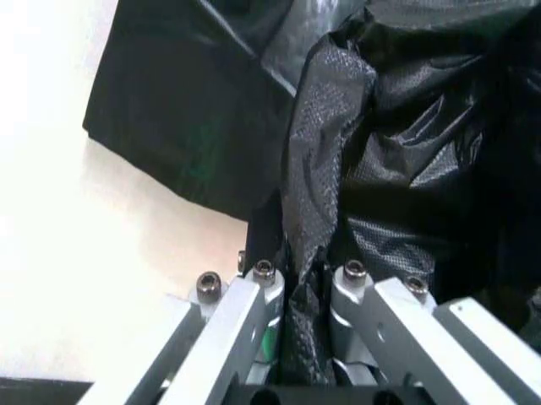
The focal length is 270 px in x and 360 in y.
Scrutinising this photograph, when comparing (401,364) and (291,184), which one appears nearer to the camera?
(401,364)

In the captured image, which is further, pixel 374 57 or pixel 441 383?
pixel 374 57

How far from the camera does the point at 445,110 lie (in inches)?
5.27

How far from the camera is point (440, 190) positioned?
143mm

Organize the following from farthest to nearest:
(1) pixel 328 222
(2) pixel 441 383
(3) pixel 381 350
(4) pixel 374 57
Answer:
(4) pixel 374 57 → (1) pixel 328 222 → (3) pixel 381 350 → (2) pixel 441 383

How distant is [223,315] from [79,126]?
261 mm

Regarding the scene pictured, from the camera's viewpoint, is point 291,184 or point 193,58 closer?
point 291,184

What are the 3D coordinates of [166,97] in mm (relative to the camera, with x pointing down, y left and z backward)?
(-68, 87, -227)

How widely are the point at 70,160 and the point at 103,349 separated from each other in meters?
0.250

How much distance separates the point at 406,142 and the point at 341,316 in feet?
0.269

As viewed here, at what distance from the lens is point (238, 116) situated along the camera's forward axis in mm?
250

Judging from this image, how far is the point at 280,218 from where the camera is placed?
11.4 centimetres

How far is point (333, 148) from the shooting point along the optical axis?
0.107m

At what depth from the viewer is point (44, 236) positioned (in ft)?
0.975

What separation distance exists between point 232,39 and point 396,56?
139 mm

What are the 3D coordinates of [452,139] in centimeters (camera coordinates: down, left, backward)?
(-2.5, -9.2, -13.9)

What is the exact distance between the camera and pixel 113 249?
333 mm

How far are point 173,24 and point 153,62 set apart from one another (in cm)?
2.7

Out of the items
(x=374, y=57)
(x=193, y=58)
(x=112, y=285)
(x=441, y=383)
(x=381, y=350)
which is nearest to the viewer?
(x=441, y=383)

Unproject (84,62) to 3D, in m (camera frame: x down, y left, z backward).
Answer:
(-0.092, 0.159, -0.232)

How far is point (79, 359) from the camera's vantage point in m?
0.405

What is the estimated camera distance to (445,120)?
0.444 feet

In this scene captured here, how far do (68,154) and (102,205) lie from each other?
5.3 centimetres
